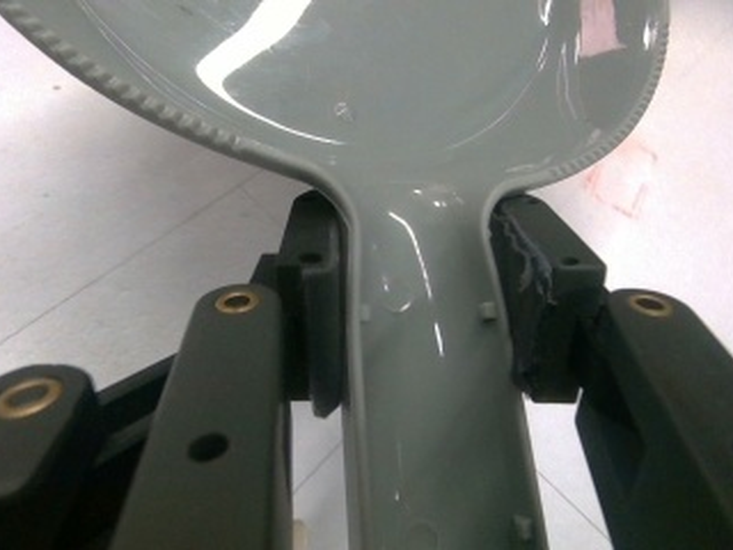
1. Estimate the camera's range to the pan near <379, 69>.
Roughly 13.0 centimetres
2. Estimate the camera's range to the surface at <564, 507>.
Roughly 15.3 centimetres
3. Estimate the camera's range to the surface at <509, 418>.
Roughly 8.4 centimetres
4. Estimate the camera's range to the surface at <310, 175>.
Roughly 9.3 centimetres
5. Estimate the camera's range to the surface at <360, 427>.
Roughly 8.3 centimetres
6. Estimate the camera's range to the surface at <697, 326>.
Roughly 7.2 centimetres
